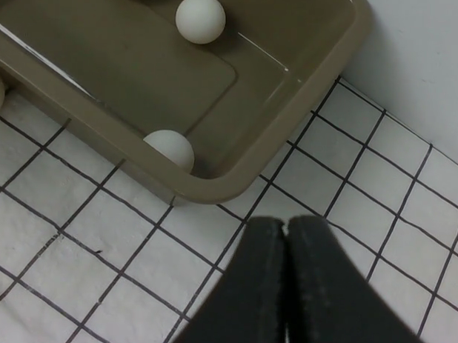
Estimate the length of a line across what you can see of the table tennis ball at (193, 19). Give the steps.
Real size ~ 3.9 cm
Edge pixels: (176, 19), (225, 19)
Size in pixels = 225 - 176 = 49 px
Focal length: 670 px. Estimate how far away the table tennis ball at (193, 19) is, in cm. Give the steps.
Depth = focal length * real size / size in pixels = 670 * 3.9 / 49 = 53.3 cm
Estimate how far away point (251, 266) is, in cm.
9.6
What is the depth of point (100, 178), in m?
0.46
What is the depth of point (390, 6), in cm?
50.9
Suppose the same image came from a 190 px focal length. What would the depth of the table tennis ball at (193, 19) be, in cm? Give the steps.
Depth = focal length * real size / size in pixels = 190 * 3.9 / 49 = 15.1 cm
